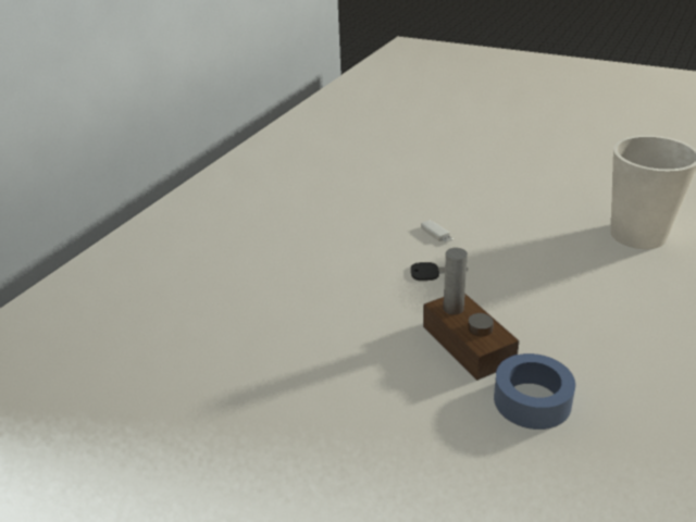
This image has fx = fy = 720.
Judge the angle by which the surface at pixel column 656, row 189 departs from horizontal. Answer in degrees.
83°.
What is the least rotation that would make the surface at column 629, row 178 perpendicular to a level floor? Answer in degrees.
7°.
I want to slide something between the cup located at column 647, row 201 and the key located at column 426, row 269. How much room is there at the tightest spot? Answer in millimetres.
134 mm.
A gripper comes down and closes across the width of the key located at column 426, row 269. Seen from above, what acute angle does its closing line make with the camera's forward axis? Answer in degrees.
2°.
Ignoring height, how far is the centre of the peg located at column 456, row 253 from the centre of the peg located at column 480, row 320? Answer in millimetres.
28 mm.
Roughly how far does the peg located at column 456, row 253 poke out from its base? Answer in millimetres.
47 mm.
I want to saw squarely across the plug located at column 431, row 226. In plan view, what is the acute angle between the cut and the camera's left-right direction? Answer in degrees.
31°.
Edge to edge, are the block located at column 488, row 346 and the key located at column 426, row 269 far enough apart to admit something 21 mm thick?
Yep.
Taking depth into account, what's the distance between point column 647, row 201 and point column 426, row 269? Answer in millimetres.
182 mm.
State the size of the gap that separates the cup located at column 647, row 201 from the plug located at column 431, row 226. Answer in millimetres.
135 mm.
